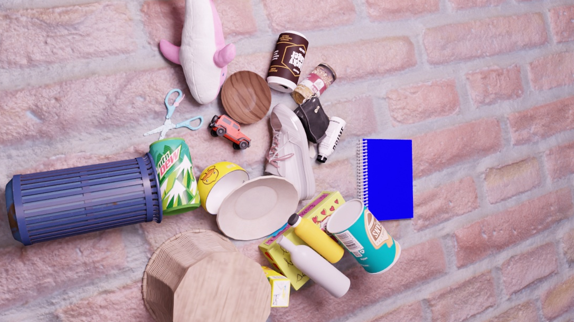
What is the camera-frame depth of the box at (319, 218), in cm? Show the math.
Edges: (270, 263), (345, 200)
Real size parallel to the image plane ~ 22.8 cm
Size in the image = sqrt((345 - 270)**2 + (263 - 200)**2) = 98 px
Focal length ~ 480 px
Distance = focal length * real size / size in the image = 480 * 22.8 / 98 = 111.7 cm
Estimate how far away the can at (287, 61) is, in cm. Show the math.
Edges: (295, 31), (278, 91)
Real size parallel to the image plane ~ 14.4 cm
Size in the image = sqrt((295 - 278)**2 + (91 - 31)**2) = 62 px
Distance = focal length * real size / size in the image = 480 * 14.4 / 62 = 111.5 cm
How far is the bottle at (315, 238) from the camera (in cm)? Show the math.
Edges: (291, 216), (340, 260)
Real size parallel to the image plane ~ 14.5 cm
Size in the image = sqrt((340 - 291)**2 + (260 - 216)**2) = 66 px
Distance = focal length * real size / size in the image = 480 * 14.5 / 66 = 105.5 cm
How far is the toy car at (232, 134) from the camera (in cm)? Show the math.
Edges: (209, 122), (249, 146)
Real size parallel to the image plane ~ 10.2 cm
Size in the image = sqrt((249 - 209)**2 + (146 - 122)**2) = 47 px
Distance = focal length * real size / size in the image = 480 * 10.2 / 47 = 104.2 cm
